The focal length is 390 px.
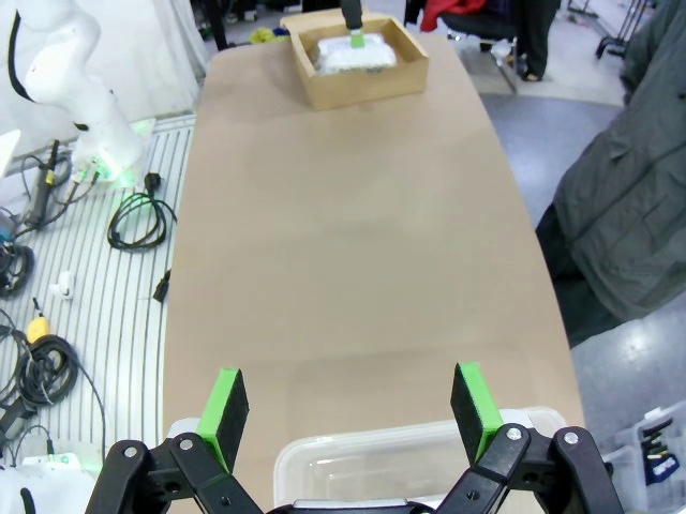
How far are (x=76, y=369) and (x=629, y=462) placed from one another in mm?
1797

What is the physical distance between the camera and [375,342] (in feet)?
1.729

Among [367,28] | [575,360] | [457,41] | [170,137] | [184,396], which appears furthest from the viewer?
[457,41]

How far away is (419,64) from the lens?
0.686m

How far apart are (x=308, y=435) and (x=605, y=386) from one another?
142.1 centimetres

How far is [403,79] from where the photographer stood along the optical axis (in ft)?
2.334

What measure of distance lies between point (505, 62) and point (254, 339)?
2541 millimetres

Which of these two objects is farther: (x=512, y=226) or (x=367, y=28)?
(x=367, y=28)

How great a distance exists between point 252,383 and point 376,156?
432 mm

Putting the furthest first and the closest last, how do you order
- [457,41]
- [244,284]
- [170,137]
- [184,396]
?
[457,41]
[170,137]
[244,284]
[184,396]

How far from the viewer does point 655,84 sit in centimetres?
43.1

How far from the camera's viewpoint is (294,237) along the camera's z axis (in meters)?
0.605

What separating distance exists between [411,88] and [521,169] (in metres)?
1.297

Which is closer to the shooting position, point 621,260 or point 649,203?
point 649,203

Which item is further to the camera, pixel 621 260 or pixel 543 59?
pixel 543 59

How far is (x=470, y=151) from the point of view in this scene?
26.72 inches

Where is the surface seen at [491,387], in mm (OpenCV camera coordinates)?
(201, 165, 491)

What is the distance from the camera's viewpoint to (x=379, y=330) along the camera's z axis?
0.534 m

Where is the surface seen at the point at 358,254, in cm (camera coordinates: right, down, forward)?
(2.2, -1.7, 58.8)

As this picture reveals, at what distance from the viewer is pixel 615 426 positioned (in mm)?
1221

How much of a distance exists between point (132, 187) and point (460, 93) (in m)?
0.779

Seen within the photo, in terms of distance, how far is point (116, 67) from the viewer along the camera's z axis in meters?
1.566

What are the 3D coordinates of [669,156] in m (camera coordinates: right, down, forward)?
(0.501, -0.168, 0.433)
